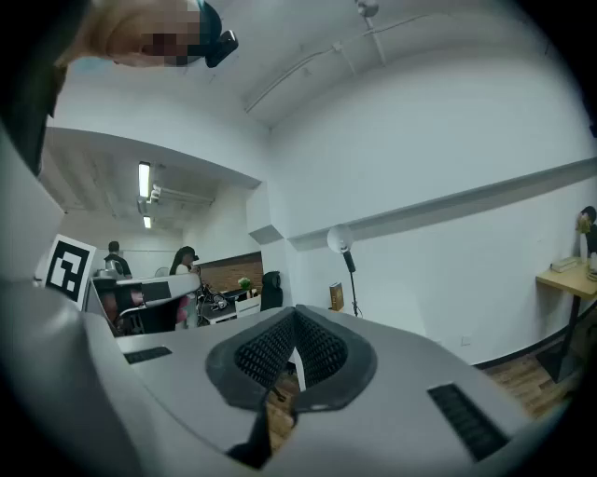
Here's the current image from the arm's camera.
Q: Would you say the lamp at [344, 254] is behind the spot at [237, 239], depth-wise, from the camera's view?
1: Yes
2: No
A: 2
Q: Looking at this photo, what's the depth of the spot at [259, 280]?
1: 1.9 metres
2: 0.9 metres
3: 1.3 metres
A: 1
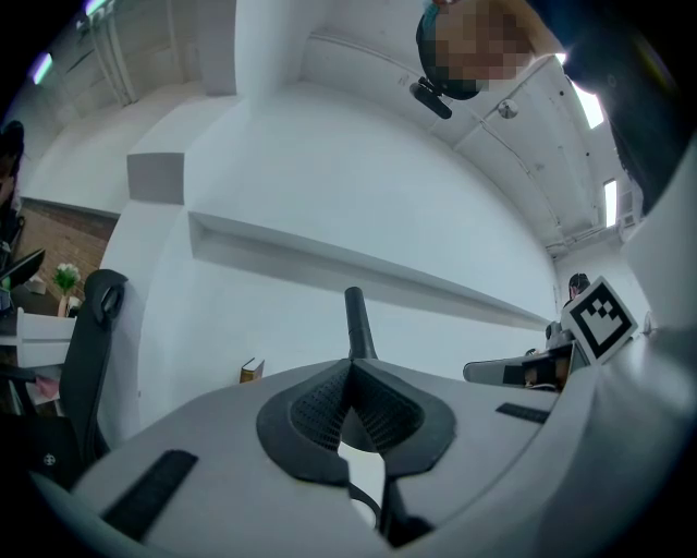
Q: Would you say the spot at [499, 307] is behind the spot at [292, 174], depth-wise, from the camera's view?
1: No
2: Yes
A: 2
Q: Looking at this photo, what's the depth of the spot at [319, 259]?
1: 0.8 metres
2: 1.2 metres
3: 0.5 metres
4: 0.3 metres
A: 1
